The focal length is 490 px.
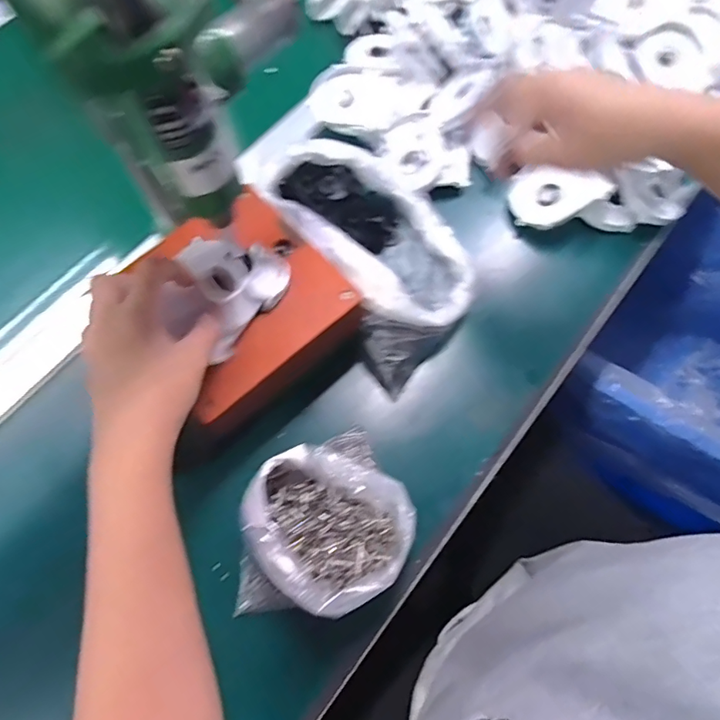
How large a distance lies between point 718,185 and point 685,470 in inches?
15.23

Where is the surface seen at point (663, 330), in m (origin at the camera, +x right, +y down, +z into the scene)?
(0.537, -0.053, 0.862)

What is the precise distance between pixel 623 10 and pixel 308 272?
17.40 inches

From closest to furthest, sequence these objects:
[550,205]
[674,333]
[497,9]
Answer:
[550,205], [497,9], [674,333]

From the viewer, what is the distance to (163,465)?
11.02 inches

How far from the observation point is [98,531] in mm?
258

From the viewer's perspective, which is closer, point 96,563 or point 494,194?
point 96,563

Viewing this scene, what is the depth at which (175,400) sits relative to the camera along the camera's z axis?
29.3 cm

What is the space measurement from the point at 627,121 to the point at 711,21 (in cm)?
34.8

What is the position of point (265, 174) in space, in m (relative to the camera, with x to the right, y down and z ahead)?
(-0.085, -0.166, 0.436)

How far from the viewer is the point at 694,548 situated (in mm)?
260

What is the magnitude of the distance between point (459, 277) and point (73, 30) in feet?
1.078

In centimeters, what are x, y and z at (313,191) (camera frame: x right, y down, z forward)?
(-4.4, -16.0, 46.4)

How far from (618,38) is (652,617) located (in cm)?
53.4

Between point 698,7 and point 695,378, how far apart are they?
21.88 inches

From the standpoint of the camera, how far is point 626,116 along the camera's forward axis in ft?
0.957

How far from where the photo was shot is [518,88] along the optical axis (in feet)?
1.103

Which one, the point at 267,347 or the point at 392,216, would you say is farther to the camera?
the point at 392,216

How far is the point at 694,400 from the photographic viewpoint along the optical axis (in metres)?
0.807

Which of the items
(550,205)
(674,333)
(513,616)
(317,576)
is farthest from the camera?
(674,333)

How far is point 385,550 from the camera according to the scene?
33.5 centimetres

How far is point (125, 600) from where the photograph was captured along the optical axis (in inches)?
9.83

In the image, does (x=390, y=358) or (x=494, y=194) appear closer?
(x=390, y=358)
